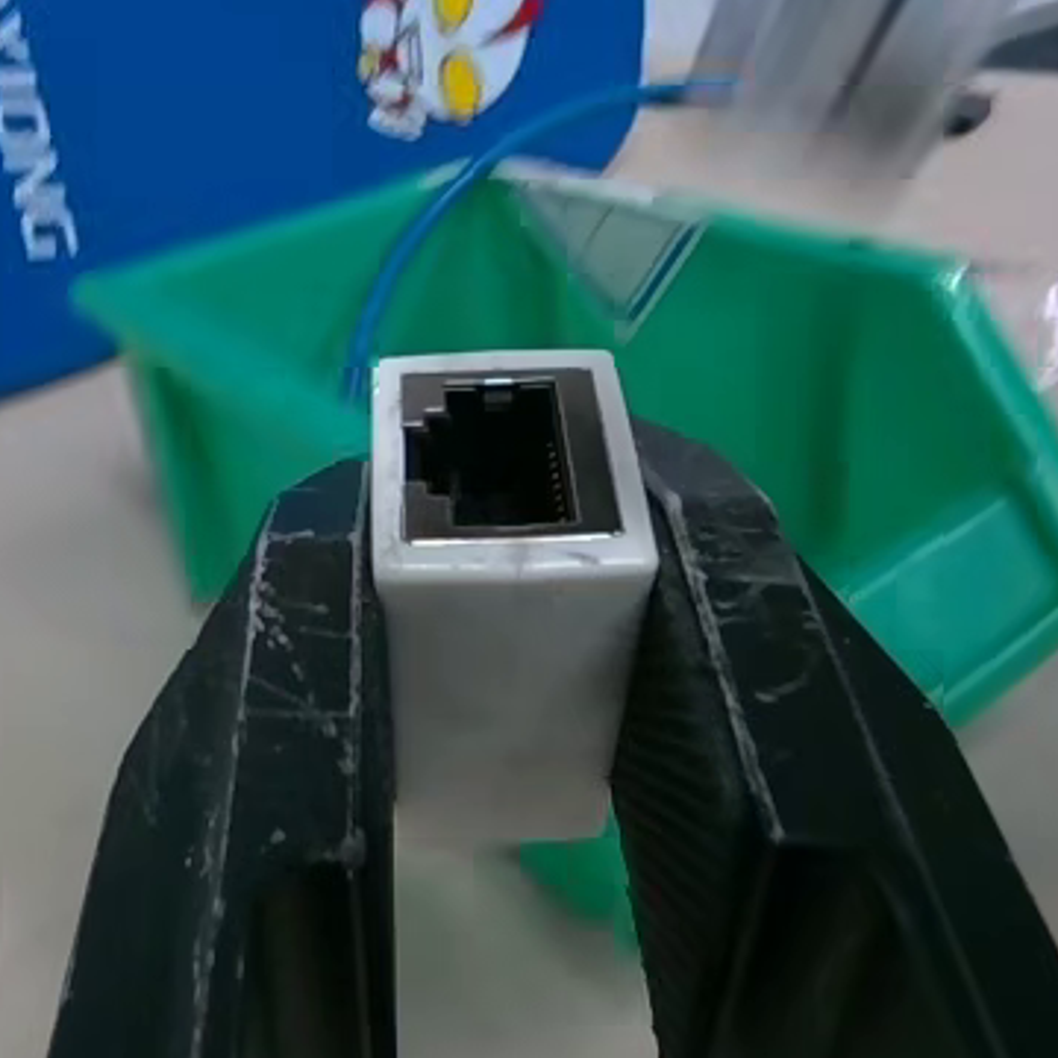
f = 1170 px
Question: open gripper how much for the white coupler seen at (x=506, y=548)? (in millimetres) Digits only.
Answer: 17

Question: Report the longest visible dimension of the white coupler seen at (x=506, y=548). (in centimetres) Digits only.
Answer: 3.8

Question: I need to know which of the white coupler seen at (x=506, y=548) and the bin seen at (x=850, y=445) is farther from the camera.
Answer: bin

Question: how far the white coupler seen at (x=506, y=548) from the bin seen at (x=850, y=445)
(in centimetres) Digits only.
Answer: 15.8

